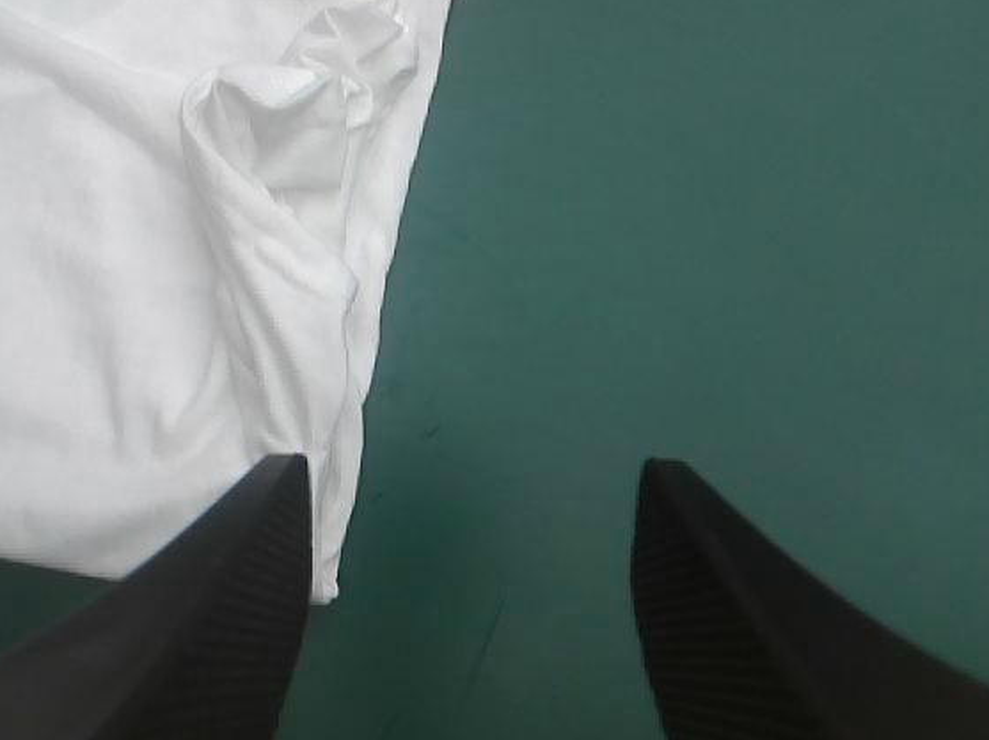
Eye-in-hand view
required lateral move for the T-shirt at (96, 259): left
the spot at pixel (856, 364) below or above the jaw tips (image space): above
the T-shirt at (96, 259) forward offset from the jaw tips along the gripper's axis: 215 mm
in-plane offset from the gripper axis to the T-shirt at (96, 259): 142 mm to the left, then 35 mm down
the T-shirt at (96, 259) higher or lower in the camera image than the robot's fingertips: higher
